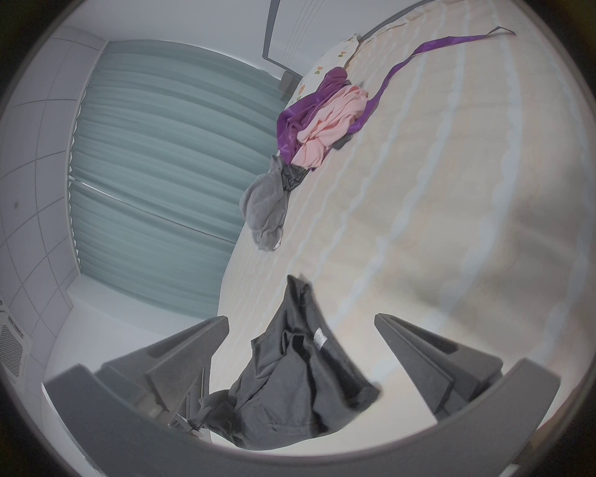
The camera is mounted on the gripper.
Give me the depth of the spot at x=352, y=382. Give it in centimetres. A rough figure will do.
About 11 cm.
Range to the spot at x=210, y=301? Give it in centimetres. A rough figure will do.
About 212 cm.
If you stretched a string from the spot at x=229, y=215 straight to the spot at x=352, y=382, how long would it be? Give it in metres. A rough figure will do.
About 1.73 m.
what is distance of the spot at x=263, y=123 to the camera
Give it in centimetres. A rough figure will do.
About 127 cm.
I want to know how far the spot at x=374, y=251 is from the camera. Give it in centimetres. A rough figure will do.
About 16 cm.
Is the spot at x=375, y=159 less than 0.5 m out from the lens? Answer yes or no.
Yes.
